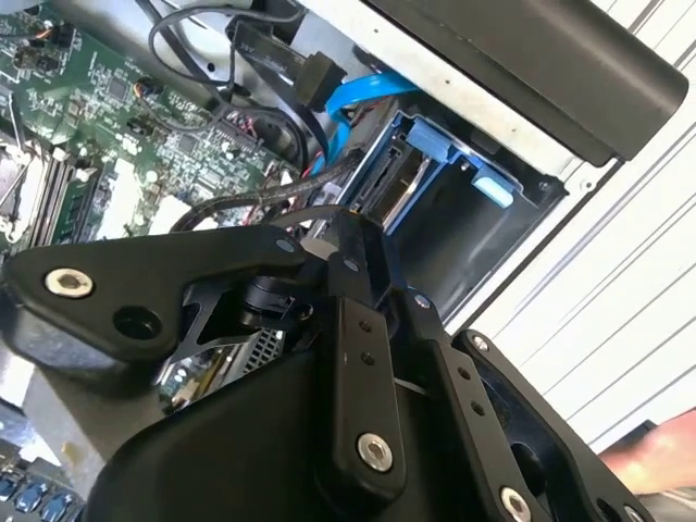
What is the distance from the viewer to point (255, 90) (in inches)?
11.84

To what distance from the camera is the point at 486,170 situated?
16.6 centimetres

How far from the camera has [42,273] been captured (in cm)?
6.8

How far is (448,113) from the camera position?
16.2cm

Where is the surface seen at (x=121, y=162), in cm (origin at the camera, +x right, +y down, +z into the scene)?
(-17.3, -7.4, 32.8)

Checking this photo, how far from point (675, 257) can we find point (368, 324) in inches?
13.08

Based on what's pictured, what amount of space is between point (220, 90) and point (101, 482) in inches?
11.46

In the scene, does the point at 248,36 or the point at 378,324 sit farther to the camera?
the point at 248,36

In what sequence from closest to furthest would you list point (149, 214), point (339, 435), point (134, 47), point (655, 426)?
1. point (339, 435)
2. point (134, 47)
3. point (149, 214)
4. point (655, 426)

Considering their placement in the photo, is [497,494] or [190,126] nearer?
[497,494]

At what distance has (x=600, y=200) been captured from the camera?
0.311 m

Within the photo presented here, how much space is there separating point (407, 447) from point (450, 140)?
4.79 inches

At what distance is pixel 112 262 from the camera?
78 millimetres

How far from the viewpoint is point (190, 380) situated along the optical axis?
407mm

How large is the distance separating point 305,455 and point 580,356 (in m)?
0.371

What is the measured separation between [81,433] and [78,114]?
32.9 centimetres

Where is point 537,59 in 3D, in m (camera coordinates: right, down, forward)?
(0.060, -0.063, 0.134)

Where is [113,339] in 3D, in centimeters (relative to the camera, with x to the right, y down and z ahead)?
(-3.5, 1.2, 6.5)

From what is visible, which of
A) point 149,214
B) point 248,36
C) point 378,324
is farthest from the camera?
point 149,214

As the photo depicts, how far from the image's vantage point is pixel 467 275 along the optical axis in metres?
0.201

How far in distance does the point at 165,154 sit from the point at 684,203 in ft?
1.242

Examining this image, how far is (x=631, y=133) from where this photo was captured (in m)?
0.139

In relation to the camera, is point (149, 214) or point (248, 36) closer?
point (248, 36)
